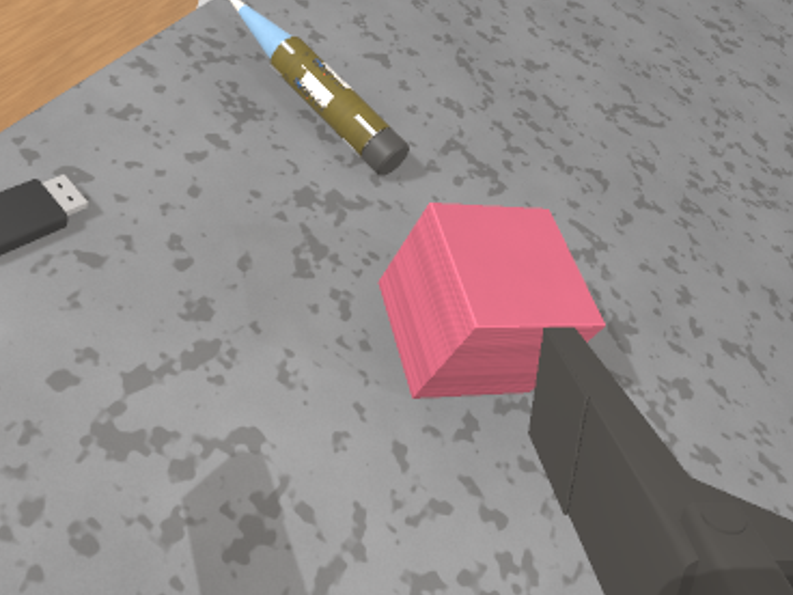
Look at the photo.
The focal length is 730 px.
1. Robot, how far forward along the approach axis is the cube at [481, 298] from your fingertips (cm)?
Close to 7.3 cm.
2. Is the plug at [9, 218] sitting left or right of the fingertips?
Left!
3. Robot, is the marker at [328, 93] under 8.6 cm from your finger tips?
no
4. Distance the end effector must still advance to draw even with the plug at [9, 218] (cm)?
9.7 cm ahead.
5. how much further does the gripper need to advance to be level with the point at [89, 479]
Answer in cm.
3.8 cm from the fingertips.
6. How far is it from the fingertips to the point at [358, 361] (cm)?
Around 11.0 cm to the point at [358, 361].
